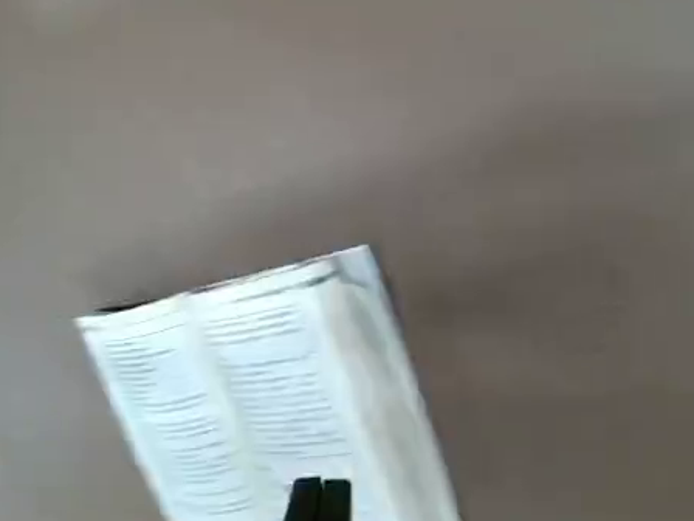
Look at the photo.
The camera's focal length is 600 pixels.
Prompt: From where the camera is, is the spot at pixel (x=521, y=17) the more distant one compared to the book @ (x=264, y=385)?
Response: No

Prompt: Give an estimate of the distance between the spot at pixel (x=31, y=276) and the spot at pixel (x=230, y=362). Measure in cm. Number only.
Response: 30.2

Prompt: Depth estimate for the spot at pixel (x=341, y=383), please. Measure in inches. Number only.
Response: 16.3

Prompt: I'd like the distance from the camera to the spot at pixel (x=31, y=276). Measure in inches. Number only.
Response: 25.0

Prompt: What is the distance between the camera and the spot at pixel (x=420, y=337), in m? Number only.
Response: 0.413

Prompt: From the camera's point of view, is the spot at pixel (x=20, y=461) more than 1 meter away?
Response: No

